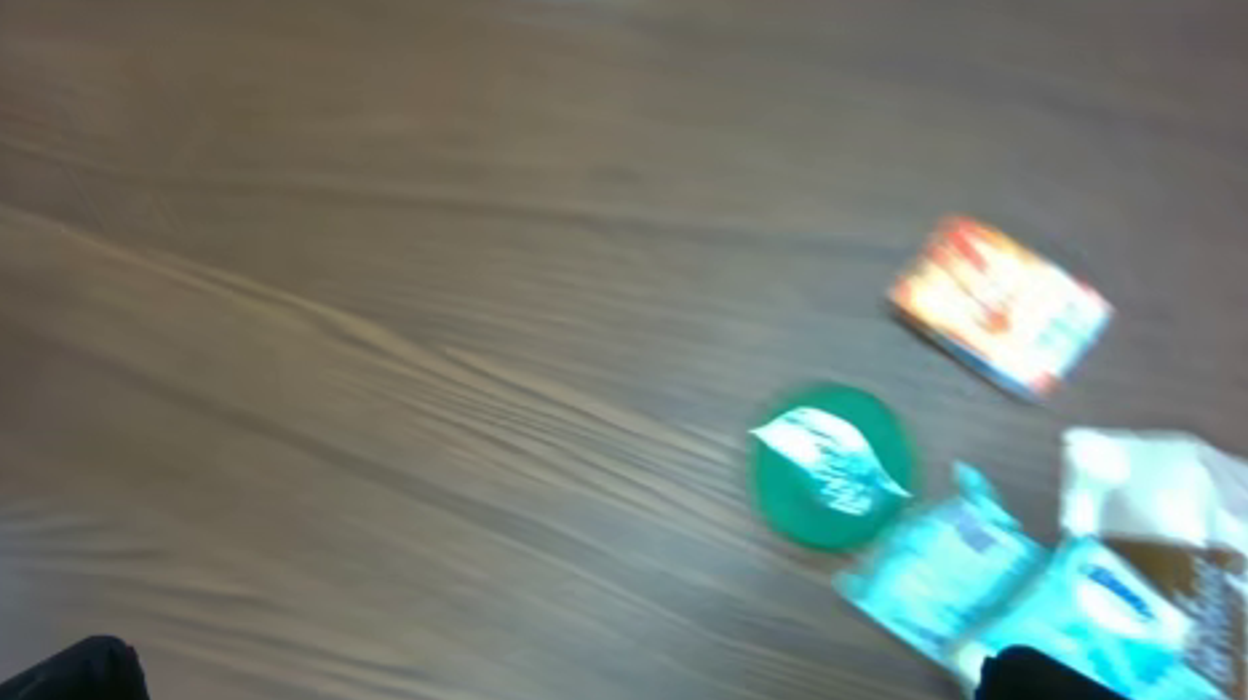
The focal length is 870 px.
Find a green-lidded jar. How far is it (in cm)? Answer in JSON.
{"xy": [832, 466], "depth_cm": 33.4}
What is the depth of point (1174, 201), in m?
0.396
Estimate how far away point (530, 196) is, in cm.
47.7
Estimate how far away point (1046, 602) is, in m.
0.339
